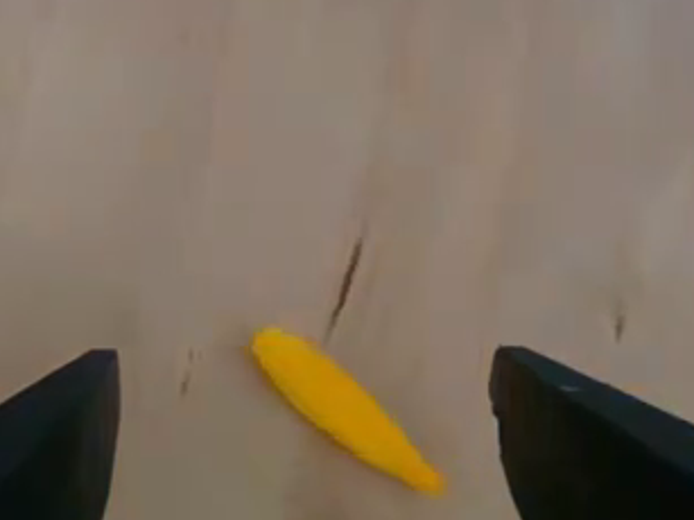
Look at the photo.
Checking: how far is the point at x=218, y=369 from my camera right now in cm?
The scene depth at the point at x=218, y=369 is 19.7 centimeters.

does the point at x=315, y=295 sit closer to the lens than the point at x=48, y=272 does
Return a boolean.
False

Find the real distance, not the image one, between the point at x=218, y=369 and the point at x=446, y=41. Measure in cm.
The Euclidean distance from the point at x=218, y=369 to the point at x=446, y=41 measures 12.2 centimeters.

